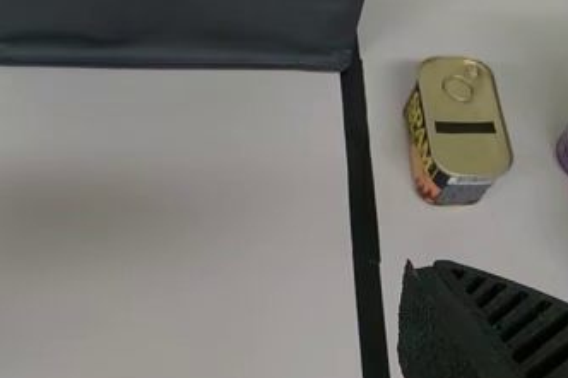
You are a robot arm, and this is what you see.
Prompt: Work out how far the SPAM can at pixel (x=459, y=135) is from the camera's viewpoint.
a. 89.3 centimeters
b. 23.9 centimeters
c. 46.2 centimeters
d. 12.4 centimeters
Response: c.

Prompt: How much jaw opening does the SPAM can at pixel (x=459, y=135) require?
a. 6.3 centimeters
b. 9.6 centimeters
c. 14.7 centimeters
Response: a.

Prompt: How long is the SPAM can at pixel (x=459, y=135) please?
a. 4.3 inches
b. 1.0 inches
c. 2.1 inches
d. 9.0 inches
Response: a.

